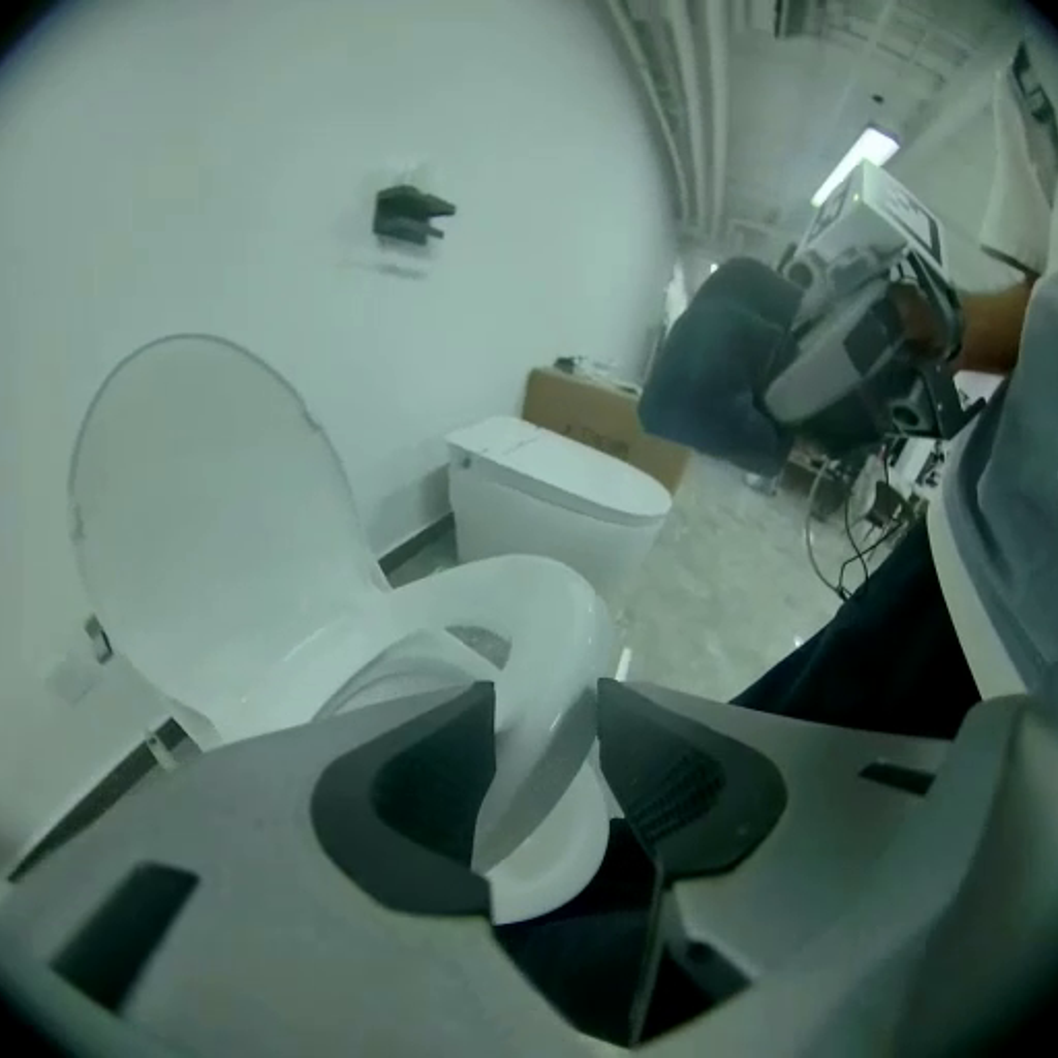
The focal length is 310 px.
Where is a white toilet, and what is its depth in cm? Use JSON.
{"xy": [532, 490], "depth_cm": 83.6}
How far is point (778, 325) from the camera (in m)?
0.094
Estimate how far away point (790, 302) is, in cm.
8.9
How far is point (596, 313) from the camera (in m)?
1.799
